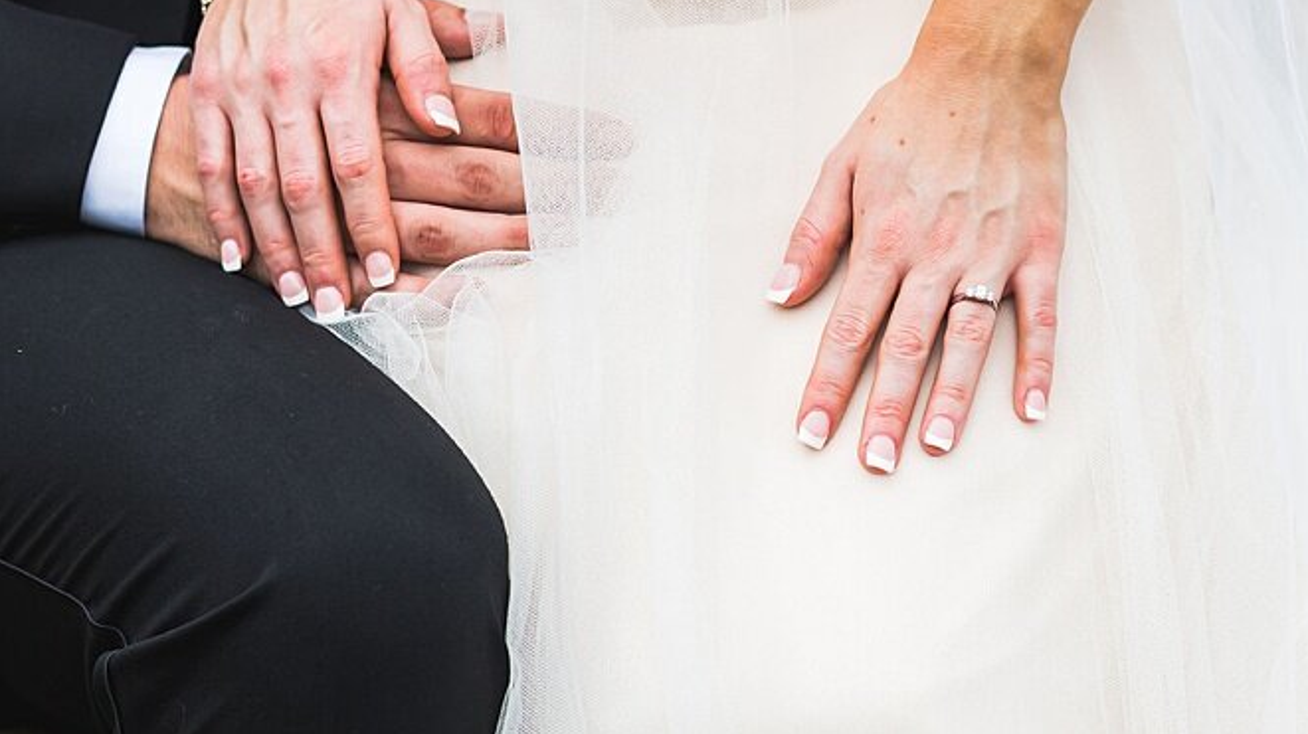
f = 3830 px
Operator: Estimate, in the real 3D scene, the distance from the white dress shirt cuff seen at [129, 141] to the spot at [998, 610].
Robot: 0.43 metres
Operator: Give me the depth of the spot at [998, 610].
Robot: 1.50 metres
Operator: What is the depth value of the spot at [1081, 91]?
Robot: 1.63 metres
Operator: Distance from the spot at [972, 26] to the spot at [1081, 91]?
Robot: 0.07 metres
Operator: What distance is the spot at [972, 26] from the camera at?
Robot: 1.59 metres
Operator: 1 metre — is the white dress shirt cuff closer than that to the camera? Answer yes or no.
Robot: no
